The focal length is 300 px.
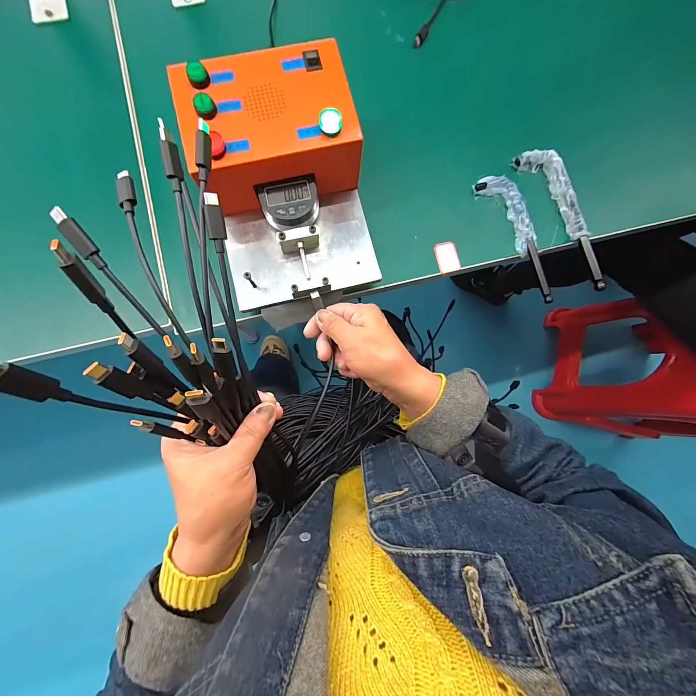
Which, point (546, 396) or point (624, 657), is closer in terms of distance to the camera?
point (624, 657)

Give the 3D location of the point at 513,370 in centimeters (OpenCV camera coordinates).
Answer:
(67.2, 9.1, 122.5)

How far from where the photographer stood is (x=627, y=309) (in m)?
0.816

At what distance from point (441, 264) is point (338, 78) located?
0.200m

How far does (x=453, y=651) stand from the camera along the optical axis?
0.483 ft

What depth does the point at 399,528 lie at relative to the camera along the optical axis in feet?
0.649

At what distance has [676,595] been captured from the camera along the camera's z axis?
5.12 inches

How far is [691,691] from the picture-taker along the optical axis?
0.377ft

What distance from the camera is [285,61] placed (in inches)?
10.59

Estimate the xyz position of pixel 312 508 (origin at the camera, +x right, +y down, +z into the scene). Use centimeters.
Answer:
(-3.1, 13.7, 25.8)

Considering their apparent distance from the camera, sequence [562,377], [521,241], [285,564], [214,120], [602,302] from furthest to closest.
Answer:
[562,377]
[602,302]
[521,241]
[214,120]
[285,564]

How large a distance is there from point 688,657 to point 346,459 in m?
0.276

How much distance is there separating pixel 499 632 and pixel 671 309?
2.974 ft

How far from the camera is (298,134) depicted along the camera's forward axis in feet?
0.849

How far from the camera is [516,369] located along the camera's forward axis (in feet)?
3.993

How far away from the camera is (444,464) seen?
238mm

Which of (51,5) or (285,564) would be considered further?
(51,5)

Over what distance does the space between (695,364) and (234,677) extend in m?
0.939

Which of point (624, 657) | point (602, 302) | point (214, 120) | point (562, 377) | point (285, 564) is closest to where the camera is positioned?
point (624, 657)

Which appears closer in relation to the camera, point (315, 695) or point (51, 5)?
point (315, 695)

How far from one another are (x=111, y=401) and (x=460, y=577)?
0.651 ft

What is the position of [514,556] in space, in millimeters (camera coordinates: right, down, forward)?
(93, 116, 168)

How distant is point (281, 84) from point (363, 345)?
241 millimetres
